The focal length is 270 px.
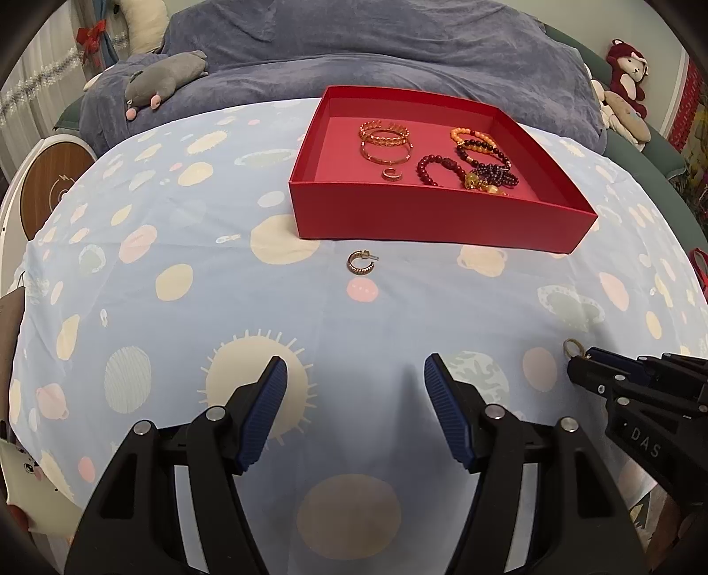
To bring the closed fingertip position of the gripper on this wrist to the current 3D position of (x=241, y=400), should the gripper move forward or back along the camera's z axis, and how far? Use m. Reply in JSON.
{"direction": "back", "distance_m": 0.046}

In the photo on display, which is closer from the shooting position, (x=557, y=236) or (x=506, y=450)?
(x=506, y=450)

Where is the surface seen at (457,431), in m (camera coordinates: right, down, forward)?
(0.034, 0.047, 0.075)

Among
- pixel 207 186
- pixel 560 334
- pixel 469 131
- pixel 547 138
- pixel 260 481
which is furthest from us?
pixel 547 138

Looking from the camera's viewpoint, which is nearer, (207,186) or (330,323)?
(330,323)

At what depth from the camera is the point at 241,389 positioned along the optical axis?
91 millimetres

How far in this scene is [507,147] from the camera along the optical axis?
10.99 inches

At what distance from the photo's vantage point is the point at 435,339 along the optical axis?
15.1 cm

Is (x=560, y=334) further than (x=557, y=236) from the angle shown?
No

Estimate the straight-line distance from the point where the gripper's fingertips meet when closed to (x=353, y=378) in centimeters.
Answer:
1.6

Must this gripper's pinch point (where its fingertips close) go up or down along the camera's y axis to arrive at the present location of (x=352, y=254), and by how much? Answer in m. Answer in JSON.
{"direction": "up", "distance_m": 0.057}

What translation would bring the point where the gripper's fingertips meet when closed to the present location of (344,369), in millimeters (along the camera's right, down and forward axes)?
(-5, 9, 10)

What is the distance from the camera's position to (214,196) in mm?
225

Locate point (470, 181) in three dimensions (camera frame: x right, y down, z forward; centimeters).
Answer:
(10.6, -9.6, 21.8)

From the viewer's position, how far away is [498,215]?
16.5 cm

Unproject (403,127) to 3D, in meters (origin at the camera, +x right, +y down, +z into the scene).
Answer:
(0.061, -0.196, 0.289)

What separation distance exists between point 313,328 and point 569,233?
213mm

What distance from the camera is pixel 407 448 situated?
117 millimetres

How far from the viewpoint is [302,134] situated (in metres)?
0.295

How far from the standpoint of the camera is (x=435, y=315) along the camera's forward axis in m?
0.160

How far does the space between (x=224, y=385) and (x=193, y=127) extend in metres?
0.442

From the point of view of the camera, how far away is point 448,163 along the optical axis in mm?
251

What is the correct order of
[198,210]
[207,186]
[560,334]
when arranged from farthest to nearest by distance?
[207,186] > [198,210] > [560,334]

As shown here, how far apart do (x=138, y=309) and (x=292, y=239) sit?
0.132 metres

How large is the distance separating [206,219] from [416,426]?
0.223 m

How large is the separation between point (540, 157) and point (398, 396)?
0.279 metres

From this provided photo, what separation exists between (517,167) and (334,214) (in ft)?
0.827
